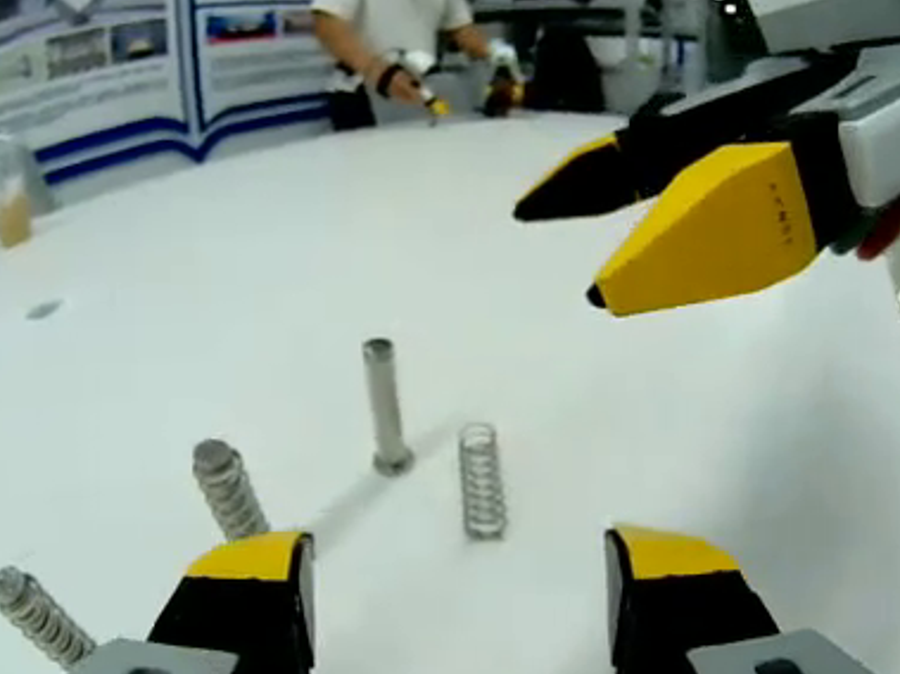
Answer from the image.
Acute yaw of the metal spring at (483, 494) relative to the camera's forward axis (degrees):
1
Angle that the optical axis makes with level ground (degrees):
30
